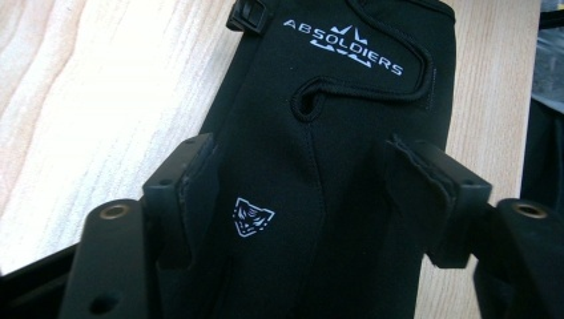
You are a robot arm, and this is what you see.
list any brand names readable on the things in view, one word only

ABSOLDIERS

Give an estimate of the distance between the spot at pixel (345, 290) and the point near (333, 133). Measure in meters.

~0.053 m

Checking: how far is the point near (333, 133) from my camera right now in meters?

~0.101 m

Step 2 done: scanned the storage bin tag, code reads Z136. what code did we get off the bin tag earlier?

The bin tag code was Z136.

How far is the spot at pixel (99, 32) from me, looking through this camera in meters?

~0.138 m

Determine the additional camera distance of the spot at pixel (526, 80) over the spot at pixel (15, 185). Measure in meters.

~0.038 m

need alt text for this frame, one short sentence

A black fabric item with printed white logos lies on a wood-grain surface between two gripper fingers.

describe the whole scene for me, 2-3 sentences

The camera looks down at a black fabric item lying on a light wood-grain surface. It has white lettering reading ABSOLDIERS, a shield-shaped emblem below that, a loop of black cord or trim, and a small buckle-like piece at the upper left. Black gripper fingers reach in from the left and right.

